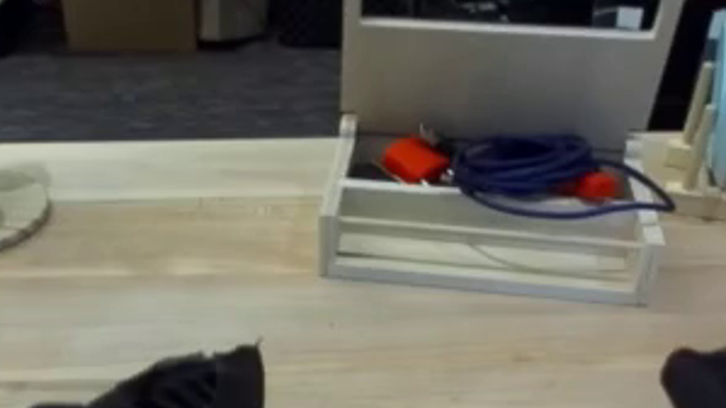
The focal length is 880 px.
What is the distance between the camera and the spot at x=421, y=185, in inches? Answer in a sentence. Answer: The spot at x=421, y=185 sits 20.5 inches from the camera.
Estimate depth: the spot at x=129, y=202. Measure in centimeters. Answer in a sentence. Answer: In camera coordinates, the spot at x=129, y=202 has a depth of 58.1 centimeters.
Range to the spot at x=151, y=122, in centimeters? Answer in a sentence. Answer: From the viewpoint of this photo, the spot at x=151, y=122 is 271.9 centimeters away.
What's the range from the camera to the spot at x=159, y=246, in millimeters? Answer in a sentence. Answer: The spot at x=159, y=246 sits 537 millimeters from the camera.
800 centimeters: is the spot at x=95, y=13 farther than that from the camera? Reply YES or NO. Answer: NO
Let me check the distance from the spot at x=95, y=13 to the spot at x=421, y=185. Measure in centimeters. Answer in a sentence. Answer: Going straight from the spot at x=95, y=13 to the spot at x=421, y=185 covers 284.4 centimeters.
